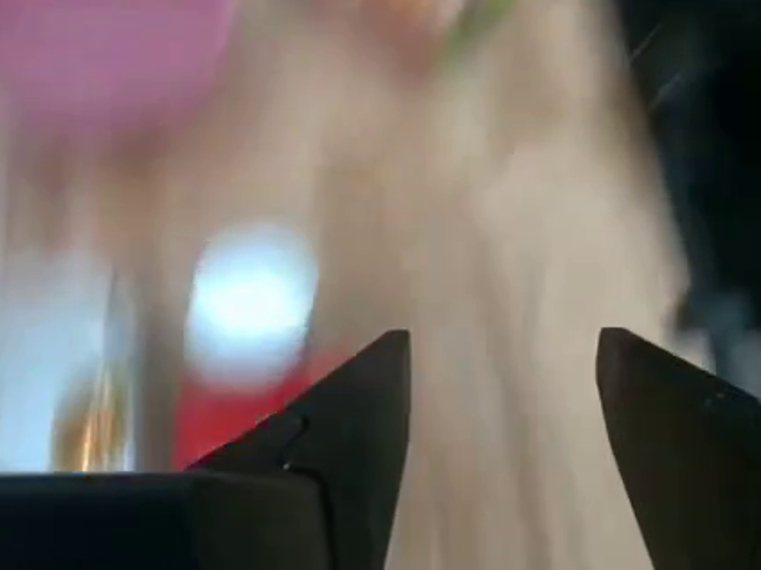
Looking at this frame, should the TCP go left to align with the pink bowl at (74,13)? Yes or no? Answer: Yes
From the hand camera, give the pink bowl at (74,13)'s vertical offset from the gripper centerline. Answer: 7.2 cm up
The pink bowl at (74,13) is how far from the camera? Answer: 33.0 cm
